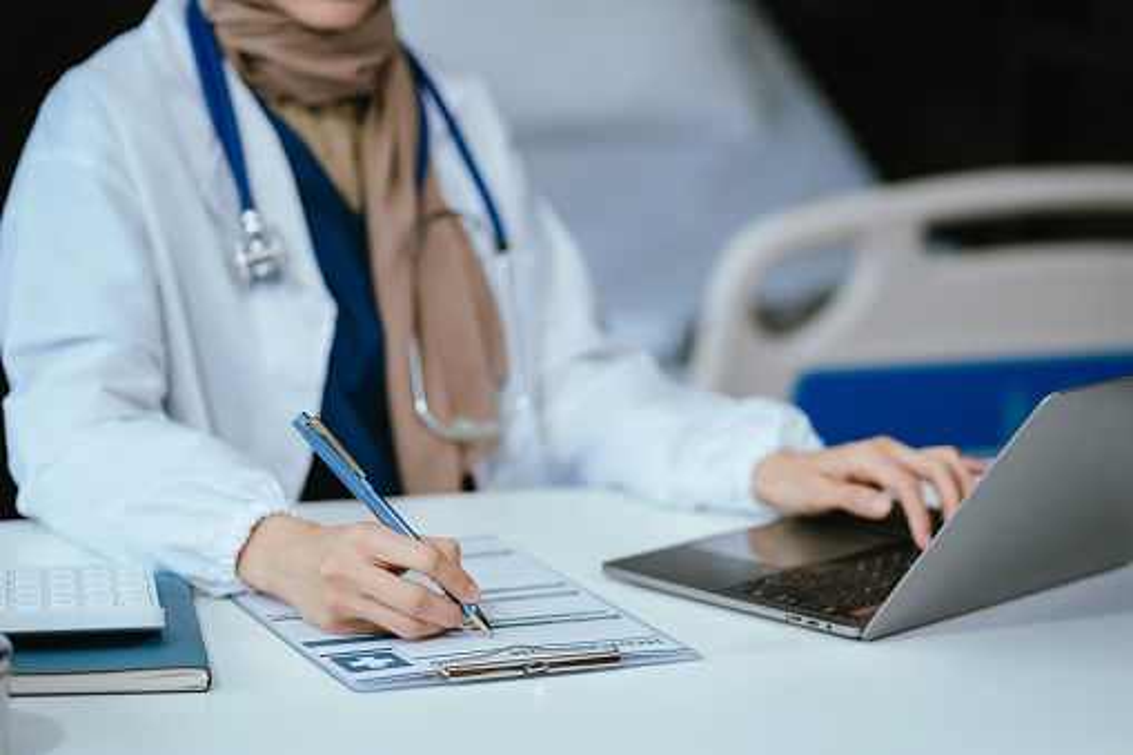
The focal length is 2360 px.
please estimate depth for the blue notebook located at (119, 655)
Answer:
1.28 m
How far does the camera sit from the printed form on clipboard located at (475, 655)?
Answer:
1.30 m
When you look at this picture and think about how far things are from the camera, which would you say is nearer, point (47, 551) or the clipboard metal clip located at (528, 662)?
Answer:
The clipboard metal clip located at (528, 662)
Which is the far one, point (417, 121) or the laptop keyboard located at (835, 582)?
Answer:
Point (417, 121)
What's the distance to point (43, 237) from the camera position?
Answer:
1.58 m
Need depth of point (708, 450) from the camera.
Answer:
1.72 m
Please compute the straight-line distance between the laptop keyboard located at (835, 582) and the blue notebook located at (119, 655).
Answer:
0.45 m
